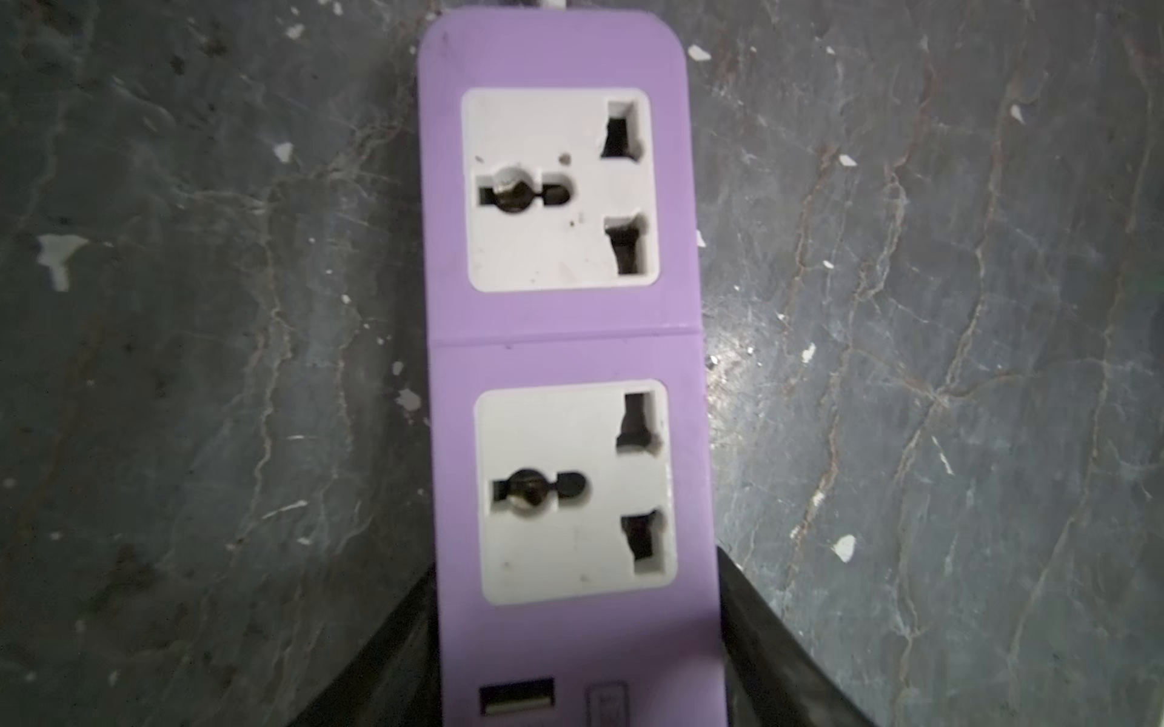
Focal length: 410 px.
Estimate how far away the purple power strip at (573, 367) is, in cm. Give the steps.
Real span ≈ 4.8 cm
Endpoints: (429, 372), (704, 363)
Span in pixels = √((704 - 429)² + (372 - 363)²) = 275 px
Depth = focal length × real span / span in pixels = 410 × 4.8 / 275 = 7.2 cm
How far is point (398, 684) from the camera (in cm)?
6.3
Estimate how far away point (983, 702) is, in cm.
13.2
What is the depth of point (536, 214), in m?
0.073
